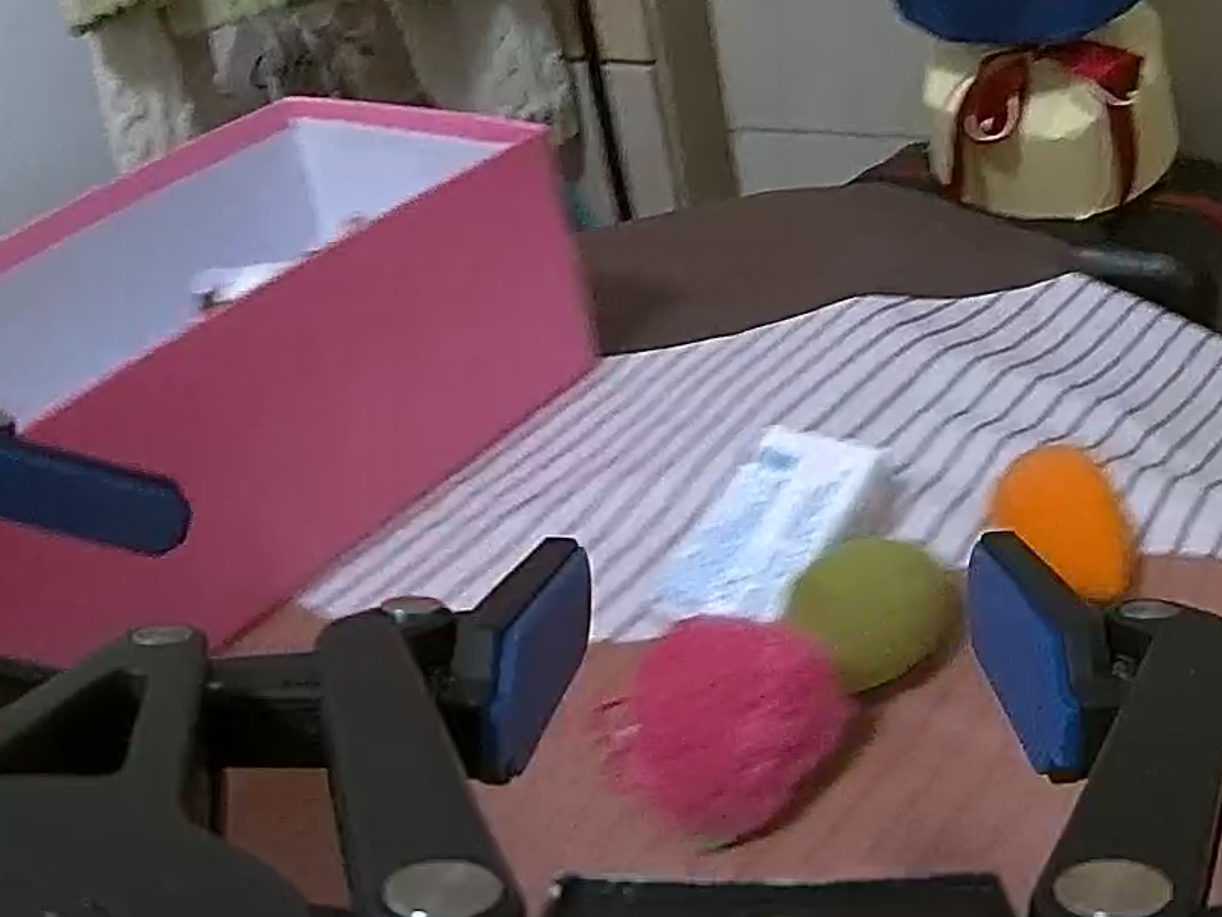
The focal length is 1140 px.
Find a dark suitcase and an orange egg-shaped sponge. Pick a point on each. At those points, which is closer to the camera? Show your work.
Dark suitcase: at (1186, 244), depth ≈ 81.9 cm
Orange egg-shaped sponge: at (1050, 498), depth ≈ 32.4 cm
Compare the depths: 32.4 < 81.9
Closer to the camera: orange egg-shaped sponge
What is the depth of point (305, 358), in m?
0.363
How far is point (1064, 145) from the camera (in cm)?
79.9
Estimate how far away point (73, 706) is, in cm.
7.3
